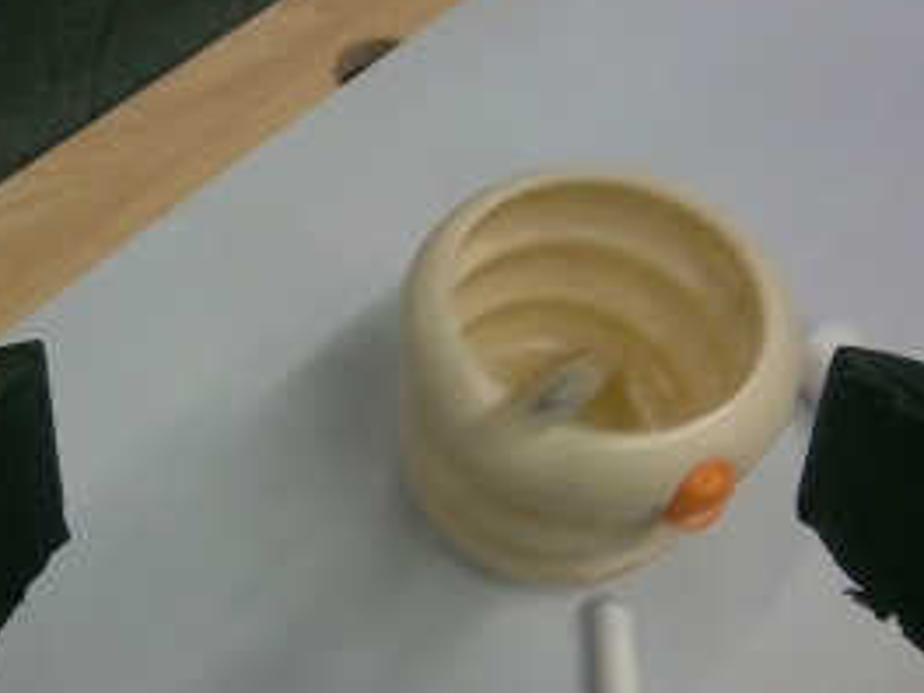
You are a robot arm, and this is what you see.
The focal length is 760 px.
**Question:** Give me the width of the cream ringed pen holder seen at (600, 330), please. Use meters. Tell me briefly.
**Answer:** The true width of the cream ringed pen holder seen at (600, 330) is 0.09 meters.

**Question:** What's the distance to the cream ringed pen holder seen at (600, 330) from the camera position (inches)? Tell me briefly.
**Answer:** From the lens, the cream ringed pen holder seen at (600, 330) is about 10 inches away.

